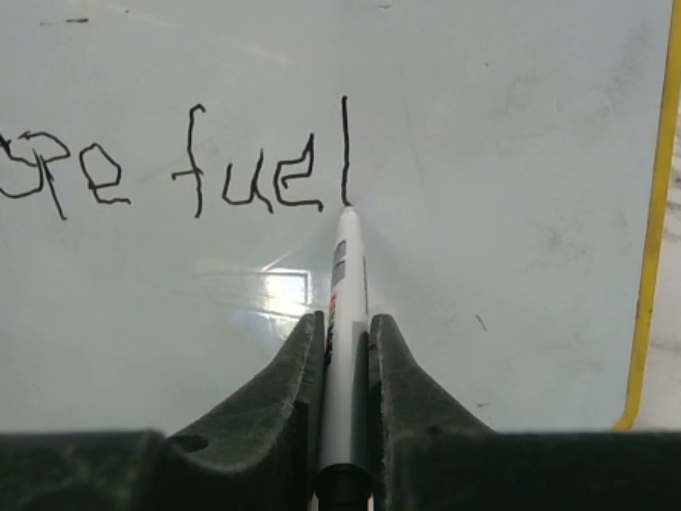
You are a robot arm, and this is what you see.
Which lies at the greater depth: the white marker at (343, 325) or the point at (469, 211)? The more distant is the point at (469, 211).
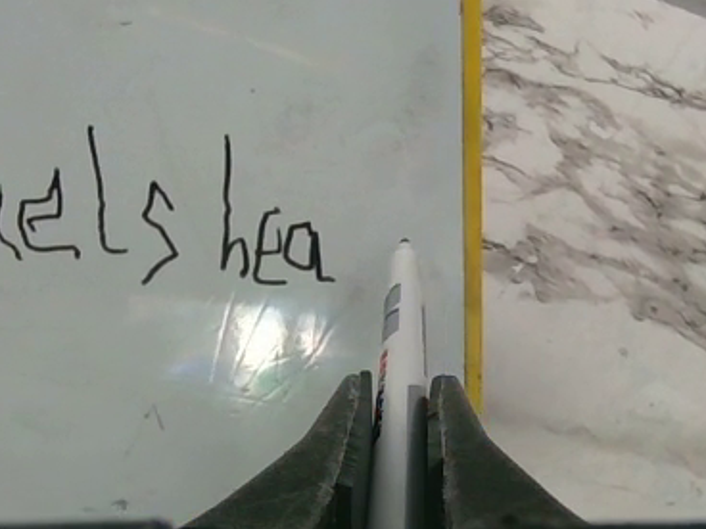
Which lies at the greater depth: the point at (211, 81) or the marker at (396, 386)? The more distant is the point at (211, 81).
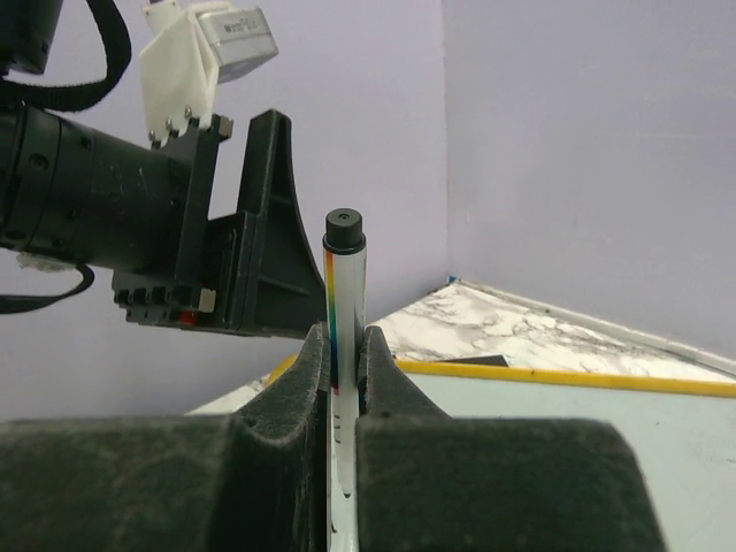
Which lies at the greater depth: the white marker at (344, 301) or the point at (363, 169)? The more distant is the point at (363, 169).
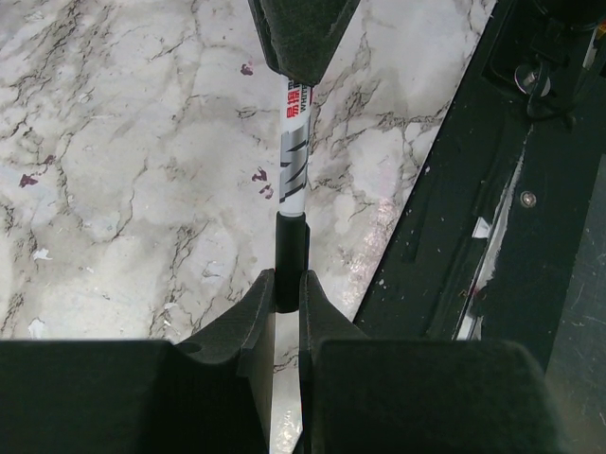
Which lies at the greater depth: the point at (121, 177) or the white marker at (294, 150)? The more distant is the point at (121, 177).
